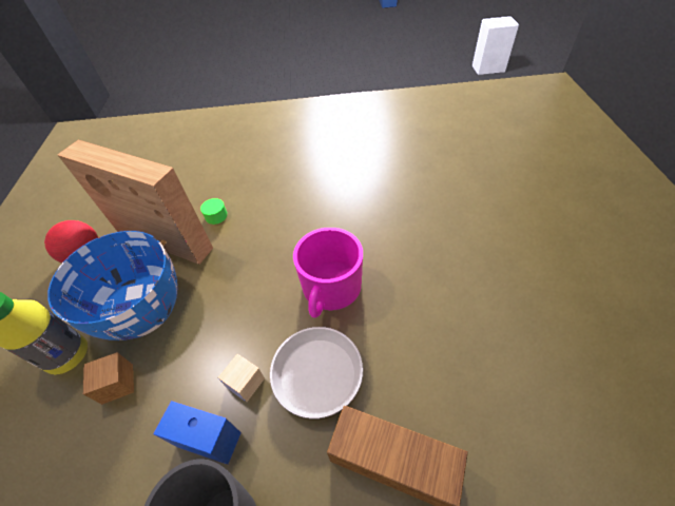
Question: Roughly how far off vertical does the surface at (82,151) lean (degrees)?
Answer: 90 degrees

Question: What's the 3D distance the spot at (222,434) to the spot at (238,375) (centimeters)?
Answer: 6.6 centimeters

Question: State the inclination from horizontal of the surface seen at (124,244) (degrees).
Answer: 86 degrees

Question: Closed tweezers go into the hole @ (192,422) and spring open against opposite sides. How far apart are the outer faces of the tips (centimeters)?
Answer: 0.9 centimeters

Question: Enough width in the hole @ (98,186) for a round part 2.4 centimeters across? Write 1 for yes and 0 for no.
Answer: 1

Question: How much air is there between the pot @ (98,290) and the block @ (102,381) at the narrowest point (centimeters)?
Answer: 2.0 centimeters

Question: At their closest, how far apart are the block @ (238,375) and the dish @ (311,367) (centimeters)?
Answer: 1.1 centimeters

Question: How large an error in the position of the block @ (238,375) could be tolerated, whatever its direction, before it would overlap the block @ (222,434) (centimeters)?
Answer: 3.1 centimeters

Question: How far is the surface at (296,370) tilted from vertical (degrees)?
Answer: 90 degrees

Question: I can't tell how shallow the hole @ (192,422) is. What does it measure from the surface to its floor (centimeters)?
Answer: 0.3 centimeters

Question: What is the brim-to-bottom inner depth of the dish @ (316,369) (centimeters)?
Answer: 1.7 centimeters

